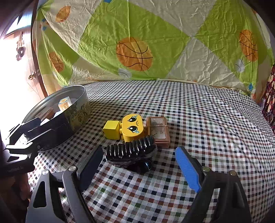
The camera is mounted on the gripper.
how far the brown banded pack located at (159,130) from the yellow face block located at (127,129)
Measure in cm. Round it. 6
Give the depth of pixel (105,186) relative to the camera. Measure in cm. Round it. 13
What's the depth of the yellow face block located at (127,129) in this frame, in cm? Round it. 18
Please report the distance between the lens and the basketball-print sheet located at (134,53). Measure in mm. 376
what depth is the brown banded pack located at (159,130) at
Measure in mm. 191
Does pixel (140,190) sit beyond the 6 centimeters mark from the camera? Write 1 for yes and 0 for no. 1
